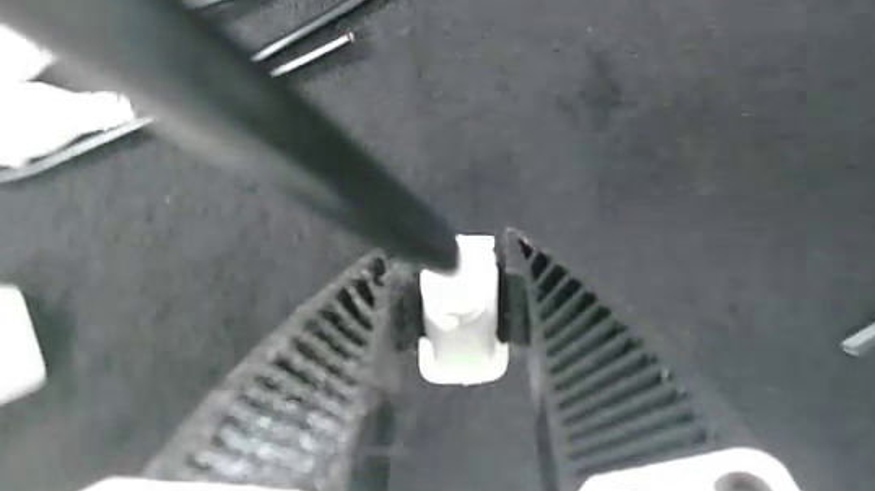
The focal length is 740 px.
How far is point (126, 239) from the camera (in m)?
0.213
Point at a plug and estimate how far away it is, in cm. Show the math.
Position in the image: (462, 330)
Edges: (423, 309), (496, 309)
Span in pixels = 496 - 423 = 73 px
Physical span ~ 1.2 cm
Depth = focal length * physical span / span in pixels = 740 * 1.2 / 73 = 12.2 cm
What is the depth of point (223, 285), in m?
0.207
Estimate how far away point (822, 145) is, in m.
0.191
